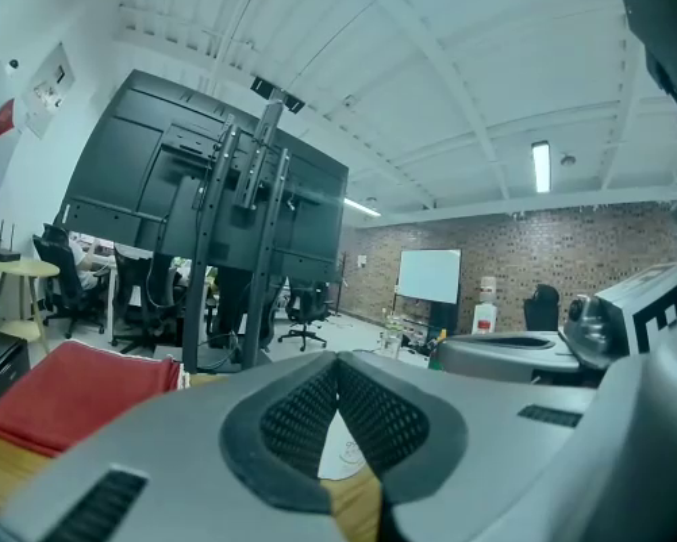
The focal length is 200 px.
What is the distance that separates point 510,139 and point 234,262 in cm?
345.6

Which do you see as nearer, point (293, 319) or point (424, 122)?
point (424, 122)

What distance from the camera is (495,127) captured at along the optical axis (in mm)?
1853

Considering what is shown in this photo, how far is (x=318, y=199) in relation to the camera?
3.076 ft

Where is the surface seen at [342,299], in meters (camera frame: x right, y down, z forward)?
(0.125, 0.878, 6.283)

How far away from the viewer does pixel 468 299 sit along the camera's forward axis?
3675mm

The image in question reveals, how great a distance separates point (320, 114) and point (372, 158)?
1090mm

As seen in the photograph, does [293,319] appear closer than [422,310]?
Yes

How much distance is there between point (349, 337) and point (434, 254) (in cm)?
223.9

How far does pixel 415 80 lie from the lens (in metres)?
1.502

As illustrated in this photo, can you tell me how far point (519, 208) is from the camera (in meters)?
3.023

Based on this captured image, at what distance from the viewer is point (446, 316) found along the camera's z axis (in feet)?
11.788

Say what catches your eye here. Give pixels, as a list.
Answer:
- white bottle (345, 446)

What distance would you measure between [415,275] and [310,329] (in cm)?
231.7

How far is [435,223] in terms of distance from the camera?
437.1 cm

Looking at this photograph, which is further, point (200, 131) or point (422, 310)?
point (422, 310)

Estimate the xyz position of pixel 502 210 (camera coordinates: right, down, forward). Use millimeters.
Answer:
(3224, -1121, 3283)

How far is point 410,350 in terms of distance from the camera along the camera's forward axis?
341.1 cm
